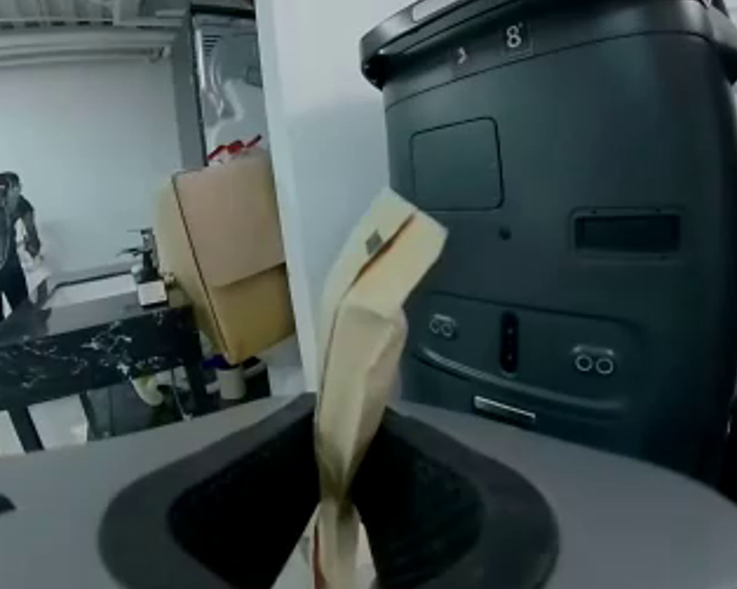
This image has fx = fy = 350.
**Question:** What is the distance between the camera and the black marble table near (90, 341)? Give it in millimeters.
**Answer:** The black marble table near (90, 341) sits 661mm from the camera.

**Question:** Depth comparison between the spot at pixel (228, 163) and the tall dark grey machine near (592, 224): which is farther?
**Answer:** Of the spot at pixel (228, 163) and the tall dark grey machine near (592, 224), the camera is farther from the spot at pixel (228, 163).

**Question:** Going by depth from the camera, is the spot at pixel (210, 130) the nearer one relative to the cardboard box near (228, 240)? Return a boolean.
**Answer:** false

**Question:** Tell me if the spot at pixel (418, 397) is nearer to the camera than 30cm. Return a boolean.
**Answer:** false

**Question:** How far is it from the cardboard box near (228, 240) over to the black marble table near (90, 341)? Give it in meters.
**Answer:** Between the cardboard box near (228, 240) and the black marble table near (90, 341), the distance is 0.391m.

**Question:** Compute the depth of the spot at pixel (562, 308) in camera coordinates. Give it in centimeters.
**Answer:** Along the camera's viewing axis, the spot at pixel (562, 308) is 42.4cm out.

